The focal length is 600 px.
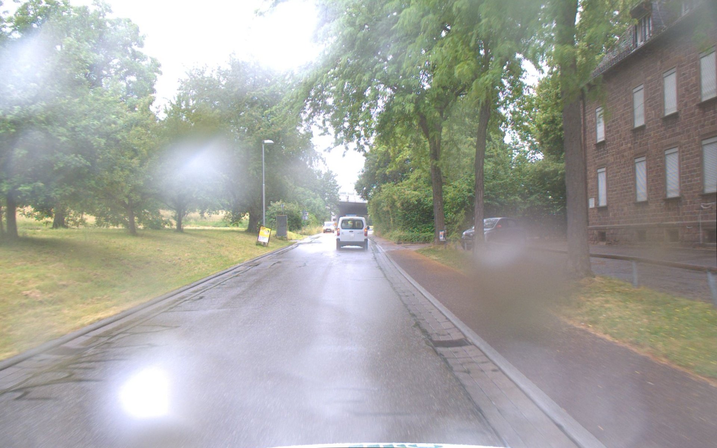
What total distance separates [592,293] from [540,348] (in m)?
3.63

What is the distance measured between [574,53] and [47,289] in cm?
972

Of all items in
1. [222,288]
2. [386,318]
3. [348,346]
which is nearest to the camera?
[348,346]

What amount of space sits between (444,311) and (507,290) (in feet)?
9.15

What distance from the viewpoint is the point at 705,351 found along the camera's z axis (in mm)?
5996

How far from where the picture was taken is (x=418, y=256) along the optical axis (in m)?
24.1

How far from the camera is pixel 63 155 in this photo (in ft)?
44.6

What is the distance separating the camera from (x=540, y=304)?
402 inches

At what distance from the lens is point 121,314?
34.0 feet

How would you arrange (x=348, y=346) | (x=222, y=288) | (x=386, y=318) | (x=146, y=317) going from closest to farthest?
(x=348, y=346) → (x=386, y=318) → (x=146, y=317) → (x=222, y=288)

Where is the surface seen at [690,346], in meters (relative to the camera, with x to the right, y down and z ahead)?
(3.40, 1.26, 6.28)

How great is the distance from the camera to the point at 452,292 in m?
12.4

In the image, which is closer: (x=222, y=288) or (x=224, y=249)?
(x=222, y=288)

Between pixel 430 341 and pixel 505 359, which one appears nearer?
pixel 505 359

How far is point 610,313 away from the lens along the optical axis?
27.5 ft

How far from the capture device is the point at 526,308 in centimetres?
988

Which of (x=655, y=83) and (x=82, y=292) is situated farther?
(x=655, y=83)

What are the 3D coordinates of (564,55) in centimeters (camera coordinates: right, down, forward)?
(260, -204, 783)

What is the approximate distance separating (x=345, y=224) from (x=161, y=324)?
24.3 meters

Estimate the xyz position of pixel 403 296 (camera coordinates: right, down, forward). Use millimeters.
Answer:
(772, 1449, 12035)

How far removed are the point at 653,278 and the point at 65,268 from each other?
12.5 metres

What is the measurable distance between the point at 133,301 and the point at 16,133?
4.73 metres

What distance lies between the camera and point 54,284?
38.0 ft
